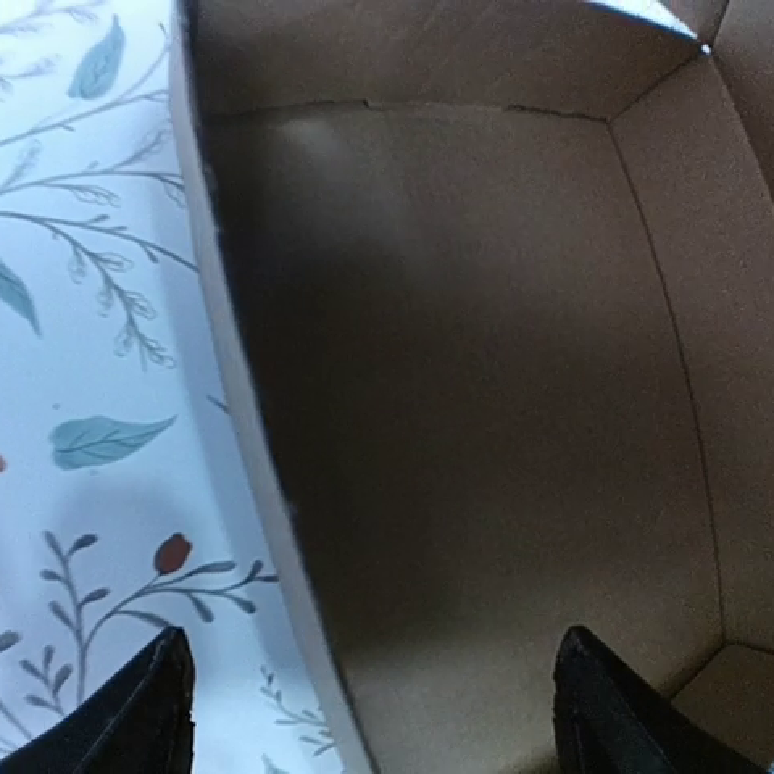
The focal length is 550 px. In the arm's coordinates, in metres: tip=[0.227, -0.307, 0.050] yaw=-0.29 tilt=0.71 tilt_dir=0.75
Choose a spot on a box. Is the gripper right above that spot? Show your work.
Box: at (549, 282)
Going straight down, the gripper lands at: (314, 614)
Gap right in the picture ≈ 0.083 m
Gap up in the picture ≈ 0.099 m
Picture right, in the arm's axes = (cos(yaw), sin(yaw)) = (cos(-0.29), sin(-0.29)) = (0.958, -0.286)
Picture up, in the arm's axes = (-sin(yaw), cos(yaw)) = (0.286, 0.958)
Move = gap right × picture right + gap up × picture up = 0.083 × (0.958, -0.286) + 0.099 × (0.286, 0.958) = (0.108, 0.071) m
Goal = tip + move = (0.227, -0.307) + (0.108, 0.071) = (0.335, -0.236) m
Distance to move = √(0.108² + 0.071²) = 0.129 m
Lined up (within 0.02 m)? 0.129 ≥ 0.02, so no
